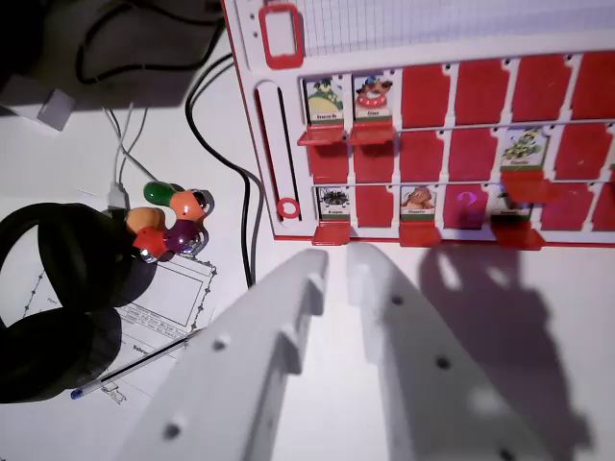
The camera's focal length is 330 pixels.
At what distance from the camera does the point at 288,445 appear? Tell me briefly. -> Maybe 25.1 centimeters.
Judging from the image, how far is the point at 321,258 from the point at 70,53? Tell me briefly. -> Approximately 47.6 centimeters.
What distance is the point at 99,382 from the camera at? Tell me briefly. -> Depth: 30.0 centimeters.
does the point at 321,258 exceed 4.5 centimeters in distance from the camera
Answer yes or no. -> yes
